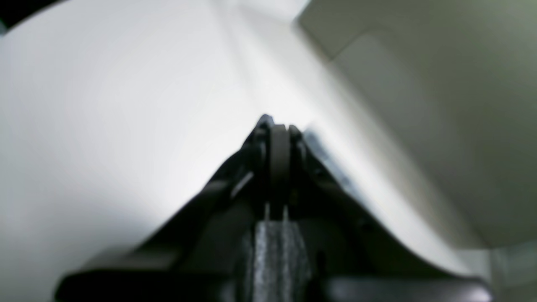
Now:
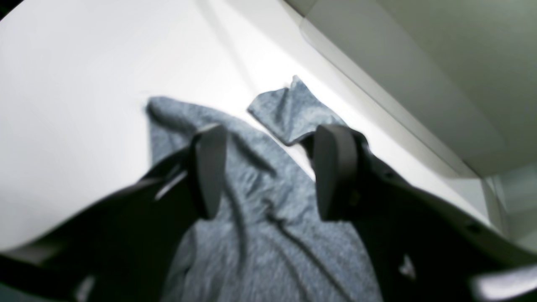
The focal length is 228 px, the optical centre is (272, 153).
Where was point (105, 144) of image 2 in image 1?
[100, 174]
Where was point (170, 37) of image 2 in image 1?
[190, 71]
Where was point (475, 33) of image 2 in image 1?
[494, 105]
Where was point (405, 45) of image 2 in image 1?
[421, 104]
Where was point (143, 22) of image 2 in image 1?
[167, 53]
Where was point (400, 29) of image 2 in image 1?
[418, 89]
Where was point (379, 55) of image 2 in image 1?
[394, 110]
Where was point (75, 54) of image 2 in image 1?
[92, 78]
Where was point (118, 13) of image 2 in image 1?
[144, 42]
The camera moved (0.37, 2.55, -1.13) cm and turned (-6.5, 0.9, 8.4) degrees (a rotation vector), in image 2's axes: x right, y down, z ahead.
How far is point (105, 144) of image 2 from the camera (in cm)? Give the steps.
In image 1: (100, 174)
Lens distortion: small
Without the rotation = (100, 174) rotated by (6.5, -0.9, -8.4) degrees = (99, 173)
Shift in y = 173 - 144 = 29 px
Pixels from centre = 173 - 153 = 20 px
Depth = (focal length * move down - pixels from centre * move ahead) / shift = (228 * 2.55 - 20 * (-1.13)) / 29 = (581.4 - (-22.6)) / 29 = 604 / 29 = 20.8 cm
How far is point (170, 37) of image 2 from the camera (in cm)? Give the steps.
In image 1: (190, 71)
Lens distortion: small
Without the rotation = (190, 71) rotated by (6.5, -0.9, -8.4) degrees = (168, 54)
Shift in y = 54 - 37 = 17 px
Pixels from centre = 54 - 153 = -99 px
Depth = (focal length * move down - pixels from centre * move ahead) / shift = (228 * 2.55 - (-99) * (-1.13)) / 17 = (581.4 - 111.87) / 17 = 469.53 / 17 = 27.6 cm
